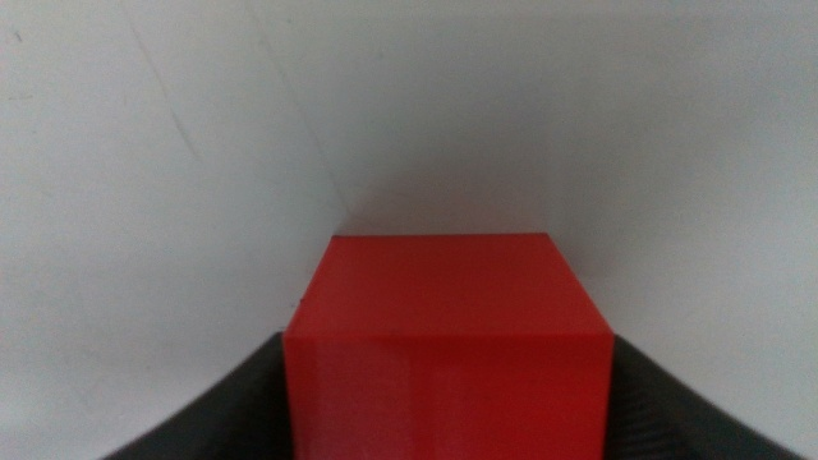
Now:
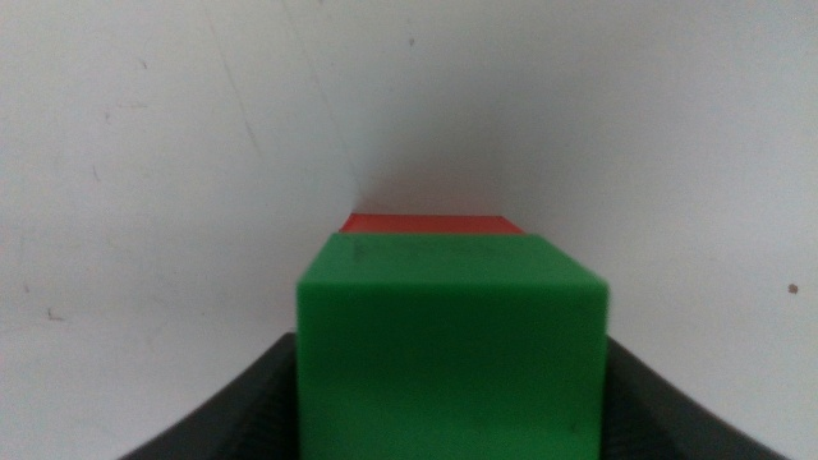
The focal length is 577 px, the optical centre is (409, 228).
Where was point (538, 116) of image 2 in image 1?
[601, 90]
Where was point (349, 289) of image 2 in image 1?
moved
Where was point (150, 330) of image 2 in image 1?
[83, 387]
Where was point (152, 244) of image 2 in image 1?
[69, 283]
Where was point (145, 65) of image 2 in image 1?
[21, 39]
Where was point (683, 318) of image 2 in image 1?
[792, 360]
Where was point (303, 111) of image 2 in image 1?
[254, 96]
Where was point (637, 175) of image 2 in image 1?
[744, 171]
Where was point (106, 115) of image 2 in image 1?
out of view
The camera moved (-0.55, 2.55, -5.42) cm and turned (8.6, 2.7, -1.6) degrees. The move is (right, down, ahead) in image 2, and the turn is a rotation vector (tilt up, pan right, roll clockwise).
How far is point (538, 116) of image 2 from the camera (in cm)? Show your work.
Match in image 1: (601, 90)
Lens distortion: small
With the camera's turn undone = (601, 90) rotated by (-8.6, -2.7, 1.6) degrees = (570, 185)
Shift in y = 185 - 116 = 69 px
Pixels from centre = 185 - 228 = -43 px
Depth = (focal length * move down - pixels from centre * move ahead) / shift = (577 * 2.55 - (-43) * (-5.42)) / 69 = (1471.35 - 233.06) / 69 = 1238.29 / 69 = 17.9 cm
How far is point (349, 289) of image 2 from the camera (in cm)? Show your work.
Match in image 1: it moved, so can't triangulate
Estimated depth: about 9.6 cm
